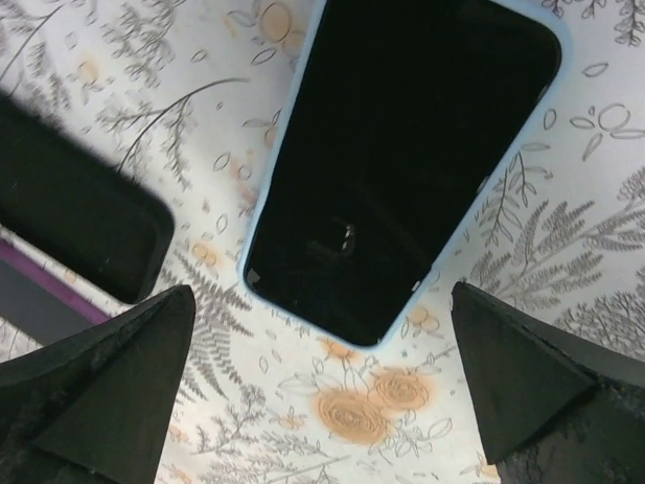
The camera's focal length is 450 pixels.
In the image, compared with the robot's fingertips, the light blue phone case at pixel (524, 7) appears higher.
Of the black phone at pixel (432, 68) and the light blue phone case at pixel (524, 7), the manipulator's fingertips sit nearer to the black phone.
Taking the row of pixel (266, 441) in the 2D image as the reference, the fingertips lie above it.
